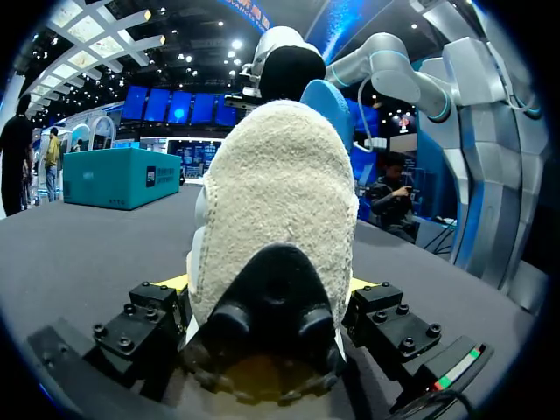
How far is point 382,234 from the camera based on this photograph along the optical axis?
0.374 metres

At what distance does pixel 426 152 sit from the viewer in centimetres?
158.6

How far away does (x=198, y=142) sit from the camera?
16.389 feet

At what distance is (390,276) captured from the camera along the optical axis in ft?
0.602

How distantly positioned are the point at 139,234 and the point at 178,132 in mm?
5773

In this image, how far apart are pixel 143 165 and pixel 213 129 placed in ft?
17.617

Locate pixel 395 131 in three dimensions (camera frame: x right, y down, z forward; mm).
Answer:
(3244, -2088, 3856)

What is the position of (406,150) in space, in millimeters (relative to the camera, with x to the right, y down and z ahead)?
(3089, -1399, 3372)

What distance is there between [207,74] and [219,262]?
6.382 m

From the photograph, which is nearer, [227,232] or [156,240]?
[227,232]

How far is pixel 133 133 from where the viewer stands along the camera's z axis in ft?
14.255

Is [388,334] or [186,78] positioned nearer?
[388,334]

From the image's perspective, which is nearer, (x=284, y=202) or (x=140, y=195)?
(x=284, y=202)

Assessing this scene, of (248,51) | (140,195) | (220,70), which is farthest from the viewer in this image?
(220,70)

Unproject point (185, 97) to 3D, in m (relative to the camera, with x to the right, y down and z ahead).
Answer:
(-2.756, -3.490, 4.511)

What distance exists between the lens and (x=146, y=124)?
4.398 m

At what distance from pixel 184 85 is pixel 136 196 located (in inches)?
243.33

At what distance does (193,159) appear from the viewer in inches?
199.55

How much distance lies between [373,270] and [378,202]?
1.551 m

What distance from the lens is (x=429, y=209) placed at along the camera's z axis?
5.031 ft

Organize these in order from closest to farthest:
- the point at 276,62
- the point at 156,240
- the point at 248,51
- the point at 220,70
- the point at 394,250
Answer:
the point at 276,62 < the point at 156,240 < the point at 394,250 < the point at 248,51 < the point at 220,70

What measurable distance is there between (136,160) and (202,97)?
227.87 inches

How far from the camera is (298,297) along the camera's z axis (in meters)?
0.048
